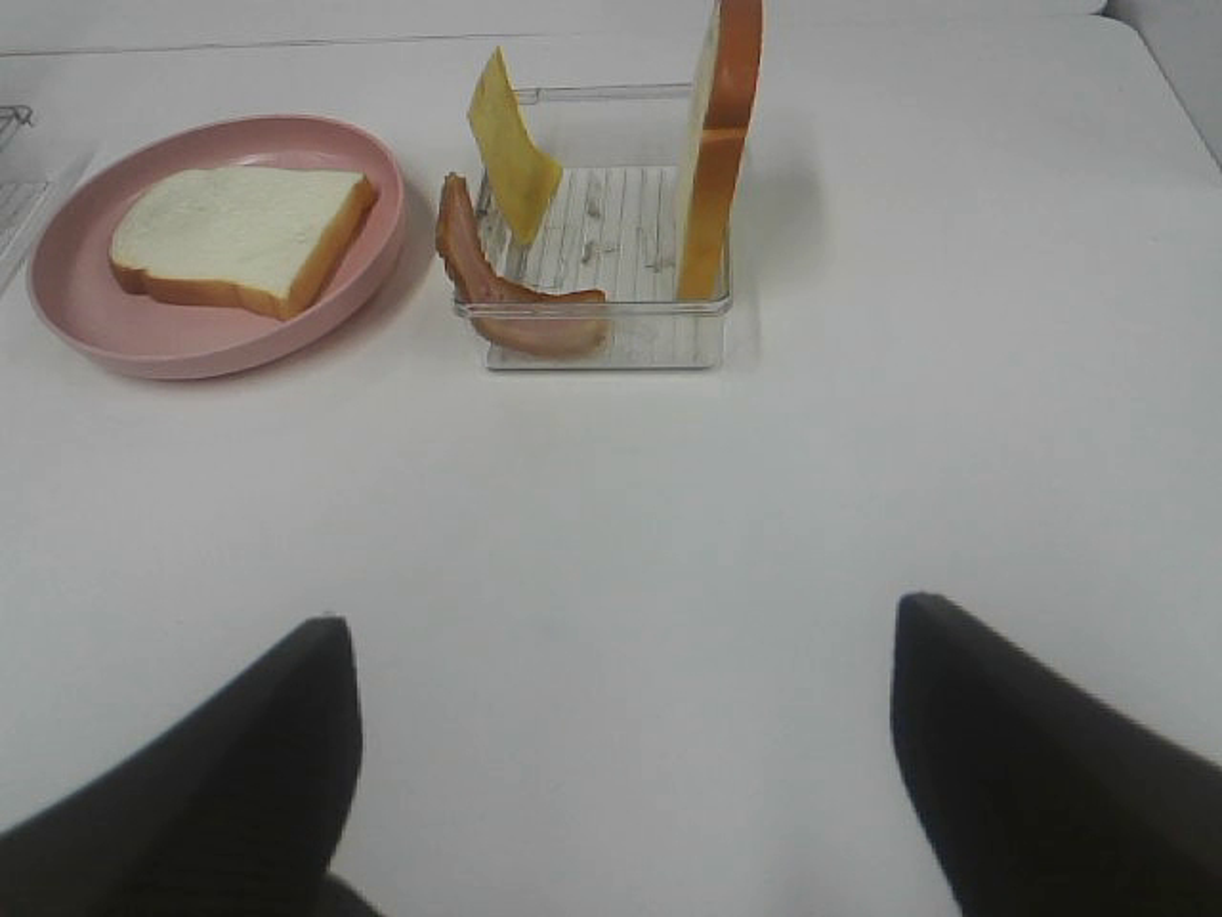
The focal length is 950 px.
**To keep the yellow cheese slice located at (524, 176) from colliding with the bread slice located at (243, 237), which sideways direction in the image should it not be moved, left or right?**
left

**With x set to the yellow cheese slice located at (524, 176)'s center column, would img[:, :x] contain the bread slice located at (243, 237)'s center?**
yes

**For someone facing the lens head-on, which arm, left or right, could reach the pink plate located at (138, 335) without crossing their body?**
right

